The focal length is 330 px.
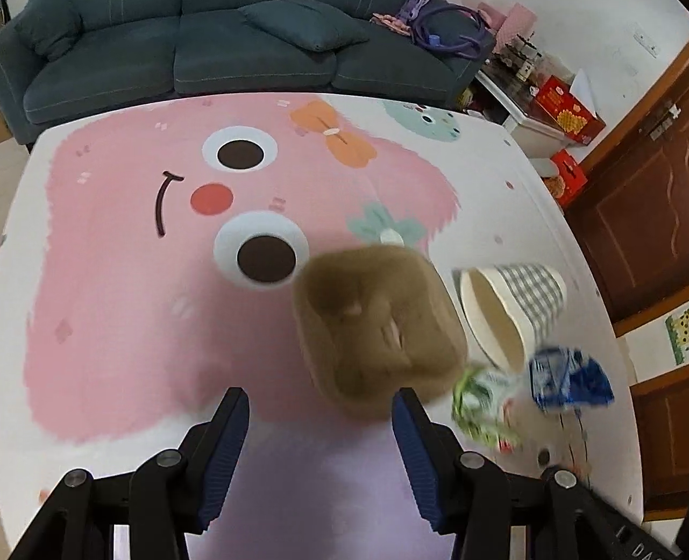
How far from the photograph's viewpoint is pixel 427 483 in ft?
0.242

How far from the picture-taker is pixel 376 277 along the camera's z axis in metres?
0.206

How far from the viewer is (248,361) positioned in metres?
0.193

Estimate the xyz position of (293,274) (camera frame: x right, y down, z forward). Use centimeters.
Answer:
(-3.5, -0.4, 22.9)

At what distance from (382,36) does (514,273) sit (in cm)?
140.1

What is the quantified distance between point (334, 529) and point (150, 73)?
1.224 meters

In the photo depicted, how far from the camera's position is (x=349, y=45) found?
1.031 m

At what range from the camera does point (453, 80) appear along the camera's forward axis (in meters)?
1.258

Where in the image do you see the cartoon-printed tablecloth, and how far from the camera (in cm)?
[113, 293], 18.3 cm

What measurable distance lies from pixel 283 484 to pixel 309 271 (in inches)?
4.93

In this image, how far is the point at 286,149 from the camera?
0.942 feet

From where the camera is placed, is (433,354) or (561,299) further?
(561,299)

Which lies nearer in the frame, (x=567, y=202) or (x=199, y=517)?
(x=199, y=517)

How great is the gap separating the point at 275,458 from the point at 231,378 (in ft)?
0.180

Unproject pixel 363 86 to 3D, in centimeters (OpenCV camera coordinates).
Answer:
(8.6, -74.3, 111.8)

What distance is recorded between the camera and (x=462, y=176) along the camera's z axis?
34.8cm

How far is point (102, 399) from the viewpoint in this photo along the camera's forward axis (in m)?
0.152

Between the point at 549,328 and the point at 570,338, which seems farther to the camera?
the point at 570,338
